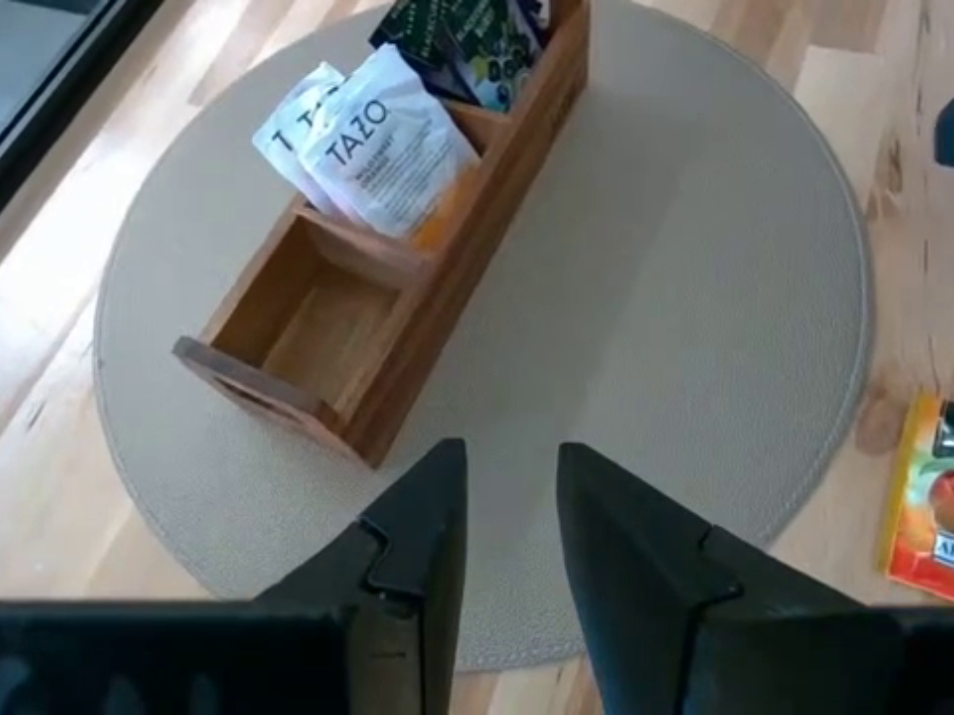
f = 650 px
Operator: Tell me the sideways offset of the white Tazo packet seen at (360,147) relative to the end effector.
(A) right 54 millimeters
(B) left 54 millimeters
Robot: B
Operator: Is the white Tazo packet seen at (360,147) beyond where the jaws end up after a 100 millimeters advance along their pointing direction?
(A) No
(B) Yes
Robot: B
Operator: Which vertical adjustment, up or down in the camera picture, aims the jaws straight at the white Tazo packet seen at (360,147)?
(A) down
(B) up
Robot: B
